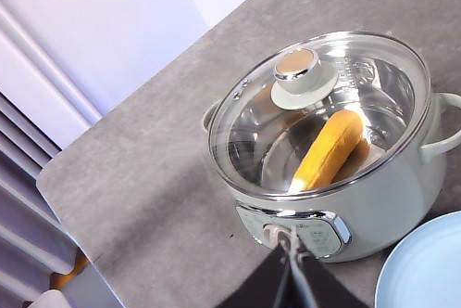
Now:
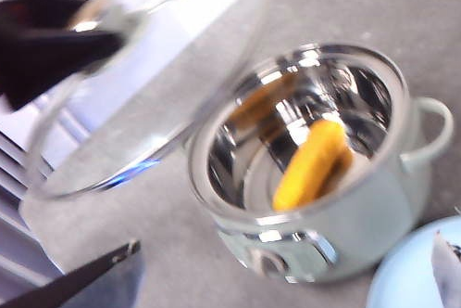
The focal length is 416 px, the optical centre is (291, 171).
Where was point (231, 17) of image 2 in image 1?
[254, 8]
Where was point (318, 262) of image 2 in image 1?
[333, 240]
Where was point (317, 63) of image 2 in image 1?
[342, 54]
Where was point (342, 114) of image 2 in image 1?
[363, 106]
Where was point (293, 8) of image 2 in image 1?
[317, 3]
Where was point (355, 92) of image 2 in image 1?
[377, 85]
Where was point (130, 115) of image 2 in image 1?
[149, 97]
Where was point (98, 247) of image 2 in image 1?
[114, 220]
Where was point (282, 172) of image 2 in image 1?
[300, 158]
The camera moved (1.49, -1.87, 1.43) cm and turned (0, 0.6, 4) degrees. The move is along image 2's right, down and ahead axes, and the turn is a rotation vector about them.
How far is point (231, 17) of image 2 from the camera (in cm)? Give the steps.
In image 1: (254, 8)
Lens distortion: small
Corrected for the turn = (254, 8) rotated by (0, -0.6, -4) degrees = (238, 11)
Parallax in x = 238 - 231 = 7 px, too small to triangulate
Depth by eye ~ 93.4 cm
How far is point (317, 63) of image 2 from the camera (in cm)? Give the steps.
In image 1: (342, 54)
Lens distortion: small
Corrected for the turn = (342, 54) rotated by (0, -0.6, -4) degrees = (329, 51)
Parallax in x = 329 - 317 = 12 px
Pixels from centre = 329 - 291 = 38 px
Depth = (focal length * move right - pixels from centre * move ahead) / parallax = (416 * 1.49 - 38 * 1.43) / 12 = (619.84 - 54.34) / 12 = 565.5 / 12 = 47.1 cm
